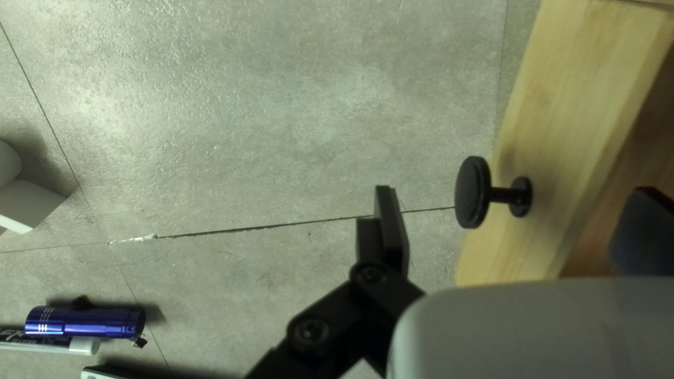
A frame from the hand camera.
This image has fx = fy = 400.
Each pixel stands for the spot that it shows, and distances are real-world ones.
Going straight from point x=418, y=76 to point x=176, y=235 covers 222 millimeters.
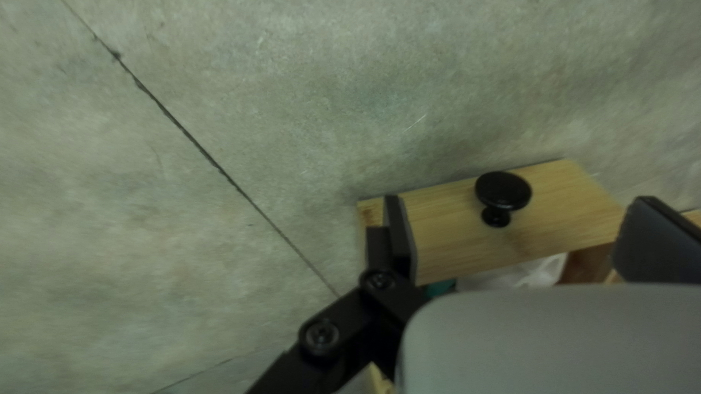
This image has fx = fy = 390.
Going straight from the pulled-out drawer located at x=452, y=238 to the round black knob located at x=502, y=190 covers 38 millimeters.
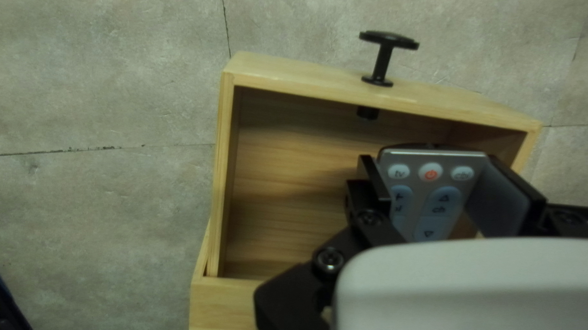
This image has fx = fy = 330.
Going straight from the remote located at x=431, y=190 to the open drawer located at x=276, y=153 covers 104 millimeters.
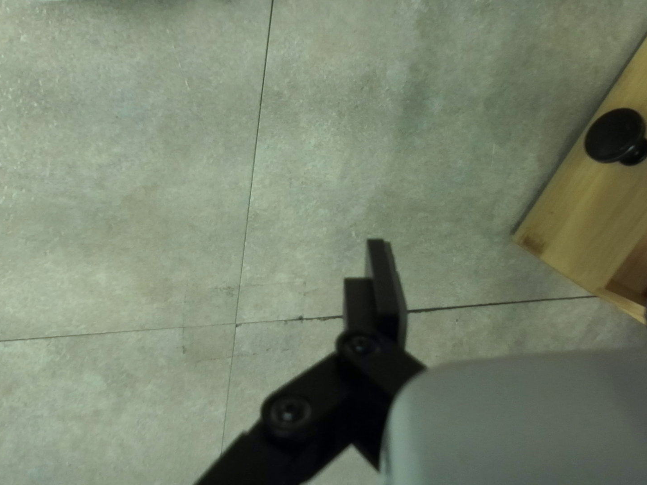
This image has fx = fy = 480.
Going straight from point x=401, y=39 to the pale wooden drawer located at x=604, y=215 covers 152 millimeters.
